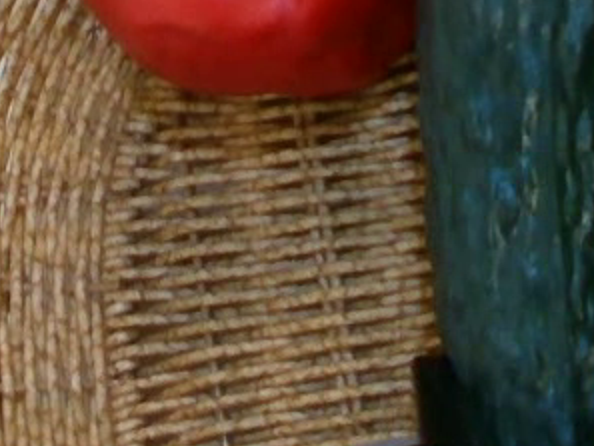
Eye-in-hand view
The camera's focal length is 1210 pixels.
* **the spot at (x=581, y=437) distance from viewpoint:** 15.9cm.
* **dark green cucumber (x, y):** (x=537, y=137)
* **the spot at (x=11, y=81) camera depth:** 26.3cm.
